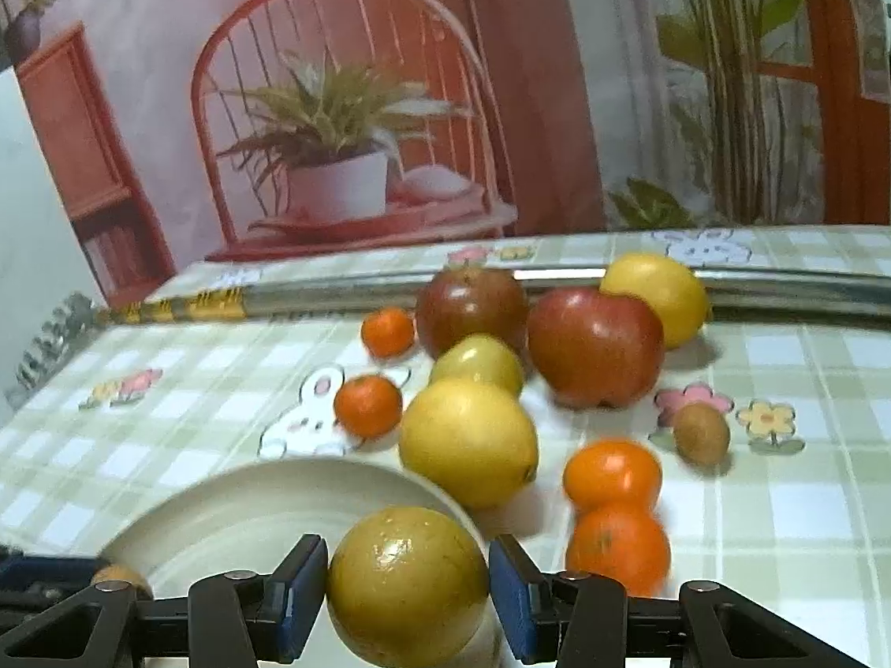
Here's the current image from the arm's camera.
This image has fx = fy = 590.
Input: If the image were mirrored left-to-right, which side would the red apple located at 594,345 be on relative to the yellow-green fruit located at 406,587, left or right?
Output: left
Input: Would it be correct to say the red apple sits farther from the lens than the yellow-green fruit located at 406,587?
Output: yes
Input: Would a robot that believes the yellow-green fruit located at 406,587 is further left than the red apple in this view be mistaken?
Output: no
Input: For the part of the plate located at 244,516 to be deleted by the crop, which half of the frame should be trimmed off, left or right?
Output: left
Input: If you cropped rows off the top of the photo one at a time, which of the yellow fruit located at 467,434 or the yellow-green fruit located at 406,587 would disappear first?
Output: the yellow fruit
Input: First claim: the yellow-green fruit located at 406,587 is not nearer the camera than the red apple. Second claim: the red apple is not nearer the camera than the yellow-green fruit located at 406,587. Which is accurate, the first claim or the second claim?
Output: the second claim
